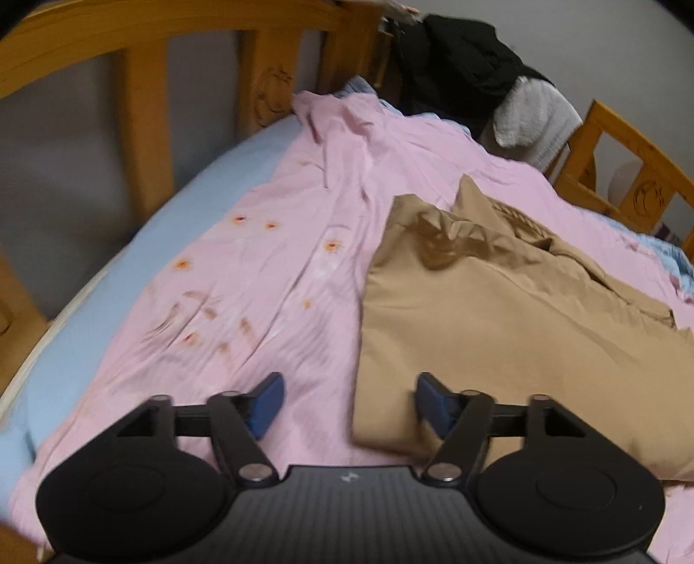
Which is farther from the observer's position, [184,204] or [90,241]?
[184,204]

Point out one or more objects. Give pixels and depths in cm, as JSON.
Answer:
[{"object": "tan coat", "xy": [498, 313], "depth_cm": 20.3}, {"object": "pink sheet", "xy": [243, 277], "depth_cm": 23.0}]

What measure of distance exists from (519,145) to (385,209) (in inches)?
33.58

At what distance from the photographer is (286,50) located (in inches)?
13.62

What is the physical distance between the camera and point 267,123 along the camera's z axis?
1.329 feet

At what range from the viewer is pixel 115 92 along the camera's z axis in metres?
0.168

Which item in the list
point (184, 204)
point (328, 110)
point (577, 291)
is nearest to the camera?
point (577, 291)

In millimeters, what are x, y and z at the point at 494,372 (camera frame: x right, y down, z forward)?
(88, 45, 178)

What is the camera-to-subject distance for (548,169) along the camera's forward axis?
0.907m

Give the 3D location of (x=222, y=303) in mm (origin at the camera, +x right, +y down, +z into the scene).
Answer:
(-87, 4, 209)

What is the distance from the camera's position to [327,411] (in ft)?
0.575

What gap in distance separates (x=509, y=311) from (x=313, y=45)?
53.0 cm

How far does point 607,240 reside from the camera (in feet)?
1.550

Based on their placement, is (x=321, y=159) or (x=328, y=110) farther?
(x=328, y=110)

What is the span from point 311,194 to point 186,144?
15.3 cm

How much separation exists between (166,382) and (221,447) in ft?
0.392

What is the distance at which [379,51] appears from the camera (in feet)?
2.370

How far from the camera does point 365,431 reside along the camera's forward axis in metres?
0.153
